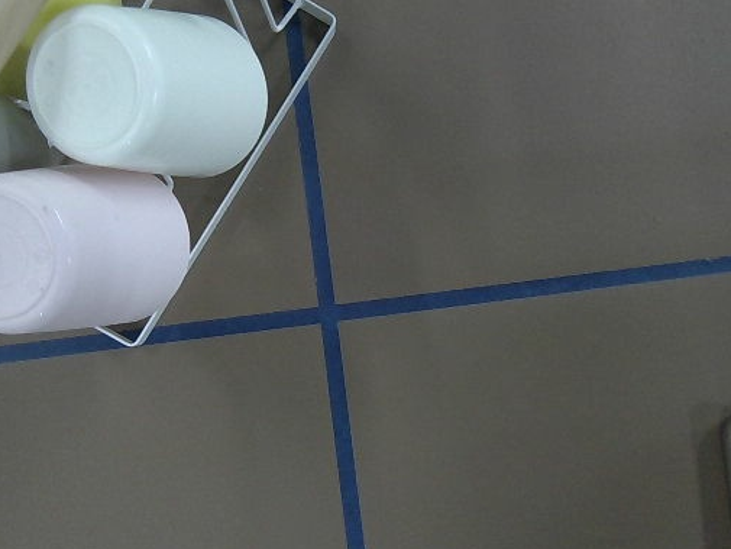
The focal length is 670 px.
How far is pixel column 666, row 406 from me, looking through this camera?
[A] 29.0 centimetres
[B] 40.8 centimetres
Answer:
B
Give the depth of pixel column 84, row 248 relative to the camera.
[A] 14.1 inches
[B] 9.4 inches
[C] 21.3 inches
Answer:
B
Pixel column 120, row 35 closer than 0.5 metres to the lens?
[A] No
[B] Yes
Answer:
B
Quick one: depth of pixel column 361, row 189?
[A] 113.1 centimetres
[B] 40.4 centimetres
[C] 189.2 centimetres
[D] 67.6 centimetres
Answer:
B
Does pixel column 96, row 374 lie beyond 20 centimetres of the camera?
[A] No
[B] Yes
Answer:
B
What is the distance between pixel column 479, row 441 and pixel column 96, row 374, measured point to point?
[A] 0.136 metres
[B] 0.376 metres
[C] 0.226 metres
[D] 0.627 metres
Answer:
C
